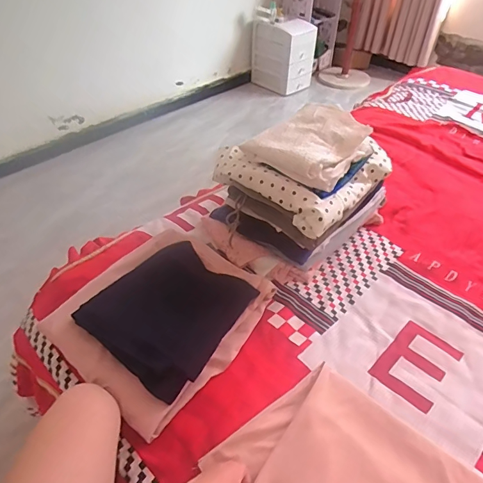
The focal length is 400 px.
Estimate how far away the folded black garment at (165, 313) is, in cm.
72.4
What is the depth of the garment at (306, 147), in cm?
83.9
